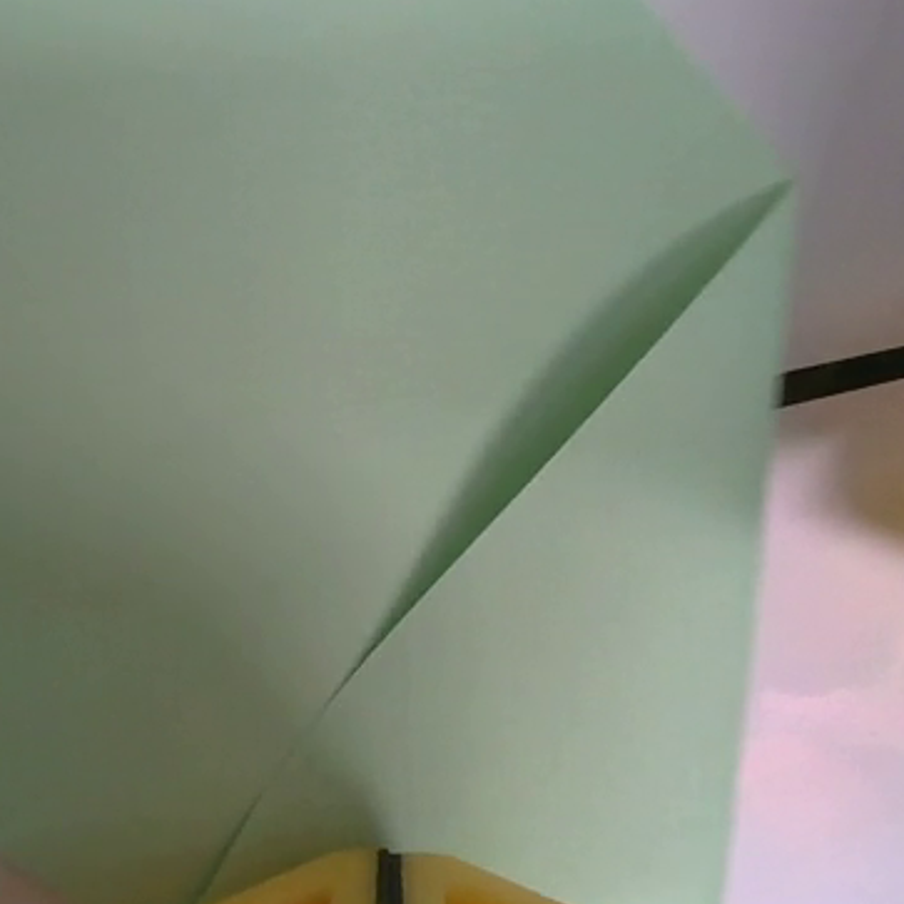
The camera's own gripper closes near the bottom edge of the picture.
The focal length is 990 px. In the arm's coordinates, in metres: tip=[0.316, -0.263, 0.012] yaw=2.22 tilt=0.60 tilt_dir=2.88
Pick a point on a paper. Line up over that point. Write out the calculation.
Paper: at (85, 324)
Going straight down, the gripper lands at: (370, 885)
Gap right in the picture ≈ -0.026 m
Gap up in the picture ≈ 0.053 m
Picture right, in the arm's axes = (cos(yaw), sin(yaw)) = (cos(2.22), sin(2.22)) = (-0.605, 0.797)
Picture up, in the arm's axes = (-sin(yaw), cos(yaw)) = (-0.797, -0.605)
Move = gap right × picture right + gap up × picture up = -0.026 × (-0.605, 0.797) + 0.053 × (-0.797, -0.605) = (-0.027, -0.053) m
Goal = tip + move = (0.316, -0.263) + (-0.027, -0.053) = (0.289, -0.316) m
Distance to move = √((-0.027)² + (-0.053)²) = 0.059 m
Already lined up (within 0.02 m)? 0.059 ≥ 0.02, so no
